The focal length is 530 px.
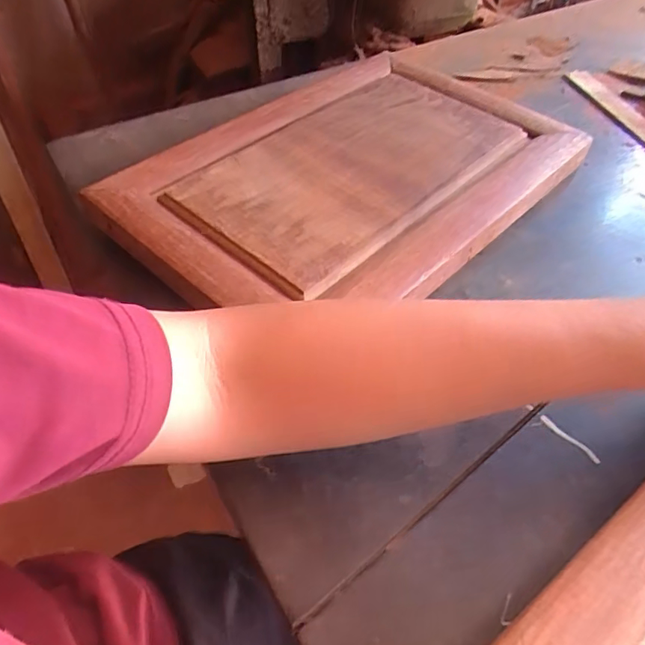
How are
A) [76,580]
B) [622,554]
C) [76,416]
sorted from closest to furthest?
1. [76,416]
2. [622,554]
3. [76,580]

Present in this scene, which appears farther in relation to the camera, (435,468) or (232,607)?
(232,607)

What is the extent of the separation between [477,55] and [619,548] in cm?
64.8

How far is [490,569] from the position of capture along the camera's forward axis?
259 mm

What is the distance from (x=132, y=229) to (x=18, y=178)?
0.803m

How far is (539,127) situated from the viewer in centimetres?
49.6

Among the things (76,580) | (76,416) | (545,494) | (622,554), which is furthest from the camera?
(76,580)

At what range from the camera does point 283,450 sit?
26.0cm

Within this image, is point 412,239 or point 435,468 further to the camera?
point 412,239

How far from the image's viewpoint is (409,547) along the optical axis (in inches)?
10.34

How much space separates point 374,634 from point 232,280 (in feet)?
0.715

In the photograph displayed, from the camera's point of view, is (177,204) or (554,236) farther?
(554,236)

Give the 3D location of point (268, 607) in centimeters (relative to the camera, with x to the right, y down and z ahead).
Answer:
(-4.4, 23.1, 42.9)

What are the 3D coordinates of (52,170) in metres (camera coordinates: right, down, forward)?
(-0.598, -0.335, 1.169)

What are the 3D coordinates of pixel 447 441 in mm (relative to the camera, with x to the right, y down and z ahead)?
(72, 68, 305)

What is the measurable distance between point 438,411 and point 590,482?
4.35 inches

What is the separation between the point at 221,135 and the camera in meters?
0.461

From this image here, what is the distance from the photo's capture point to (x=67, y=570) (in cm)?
37.1

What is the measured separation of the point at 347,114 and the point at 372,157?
0.236ft

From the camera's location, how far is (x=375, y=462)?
0.977ft

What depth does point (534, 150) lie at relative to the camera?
473 millimetres

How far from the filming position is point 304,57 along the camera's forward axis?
36.19 inches

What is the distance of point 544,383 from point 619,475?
0.101m
